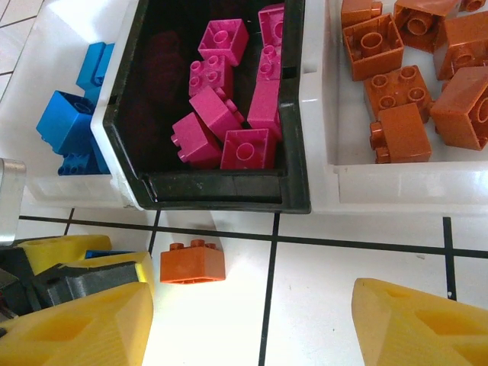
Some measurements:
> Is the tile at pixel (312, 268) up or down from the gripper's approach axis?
down
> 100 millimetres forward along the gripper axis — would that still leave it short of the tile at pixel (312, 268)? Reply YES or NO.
NO
